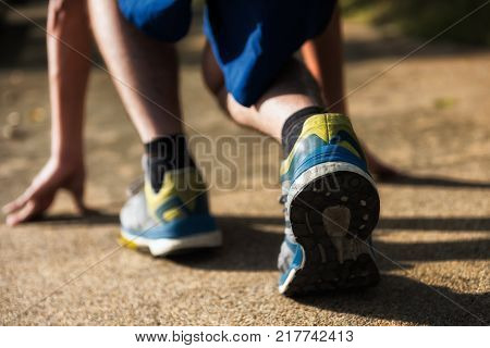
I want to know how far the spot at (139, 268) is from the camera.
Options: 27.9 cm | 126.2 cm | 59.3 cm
126.2 cm
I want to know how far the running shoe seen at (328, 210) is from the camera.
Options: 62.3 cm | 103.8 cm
103.8 cm
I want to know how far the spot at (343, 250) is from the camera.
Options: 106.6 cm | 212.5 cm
106.6 cm
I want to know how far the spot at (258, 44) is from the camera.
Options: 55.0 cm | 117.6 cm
117.6 cm
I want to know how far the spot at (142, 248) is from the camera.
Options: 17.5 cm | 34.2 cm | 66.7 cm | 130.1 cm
130.1 cm
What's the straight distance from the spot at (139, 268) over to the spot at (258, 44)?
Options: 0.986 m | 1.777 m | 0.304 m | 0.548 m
0.304 m
